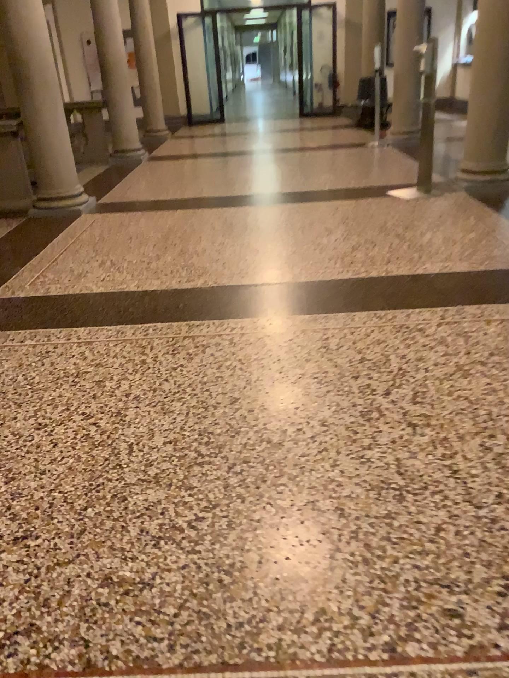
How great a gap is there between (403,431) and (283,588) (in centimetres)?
80

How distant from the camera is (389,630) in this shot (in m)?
1.36

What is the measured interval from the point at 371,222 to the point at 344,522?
3255 millimetres

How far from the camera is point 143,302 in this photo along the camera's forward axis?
3371mm

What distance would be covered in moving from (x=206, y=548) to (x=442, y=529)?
27.0 inches

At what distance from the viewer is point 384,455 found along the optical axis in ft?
6.38

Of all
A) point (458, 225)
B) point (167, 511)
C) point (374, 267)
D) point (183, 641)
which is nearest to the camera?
point (183, 641)

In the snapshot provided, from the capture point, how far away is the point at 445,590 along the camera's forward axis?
145 centimetres

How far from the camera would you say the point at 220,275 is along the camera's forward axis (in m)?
3.69

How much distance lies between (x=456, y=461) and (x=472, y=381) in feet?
1.74

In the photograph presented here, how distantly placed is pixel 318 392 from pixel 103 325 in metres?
1.37

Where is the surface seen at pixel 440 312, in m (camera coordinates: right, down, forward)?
(0.99, -0.10, 2.97)

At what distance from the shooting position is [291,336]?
9.24 ft

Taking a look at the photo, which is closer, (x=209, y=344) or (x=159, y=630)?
(x=159, y=630)

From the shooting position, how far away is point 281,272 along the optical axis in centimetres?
365

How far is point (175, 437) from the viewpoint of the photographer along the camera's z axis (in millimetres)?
2125

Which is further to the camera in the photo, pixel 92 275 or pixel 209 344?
pixel 92 275

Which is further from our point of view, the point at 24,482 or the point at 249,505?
the point at 24,482

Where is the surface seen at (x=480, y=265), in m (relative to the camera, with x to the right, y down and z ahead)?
(1.42, -0.42, 3.54)

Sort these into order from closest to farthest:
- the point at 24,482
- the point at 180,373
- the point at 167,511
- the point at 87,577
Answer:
the point at 87,577, the point at 167,511, the point at 24,482, the point at 180,373

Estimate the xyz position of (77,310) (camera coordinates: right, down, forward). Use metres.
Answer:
(-1.05, -0.13, 3.34)

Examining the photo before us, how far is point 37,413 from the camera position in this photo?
2.34 metres

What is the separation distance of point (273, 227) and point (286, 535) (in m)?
3.25
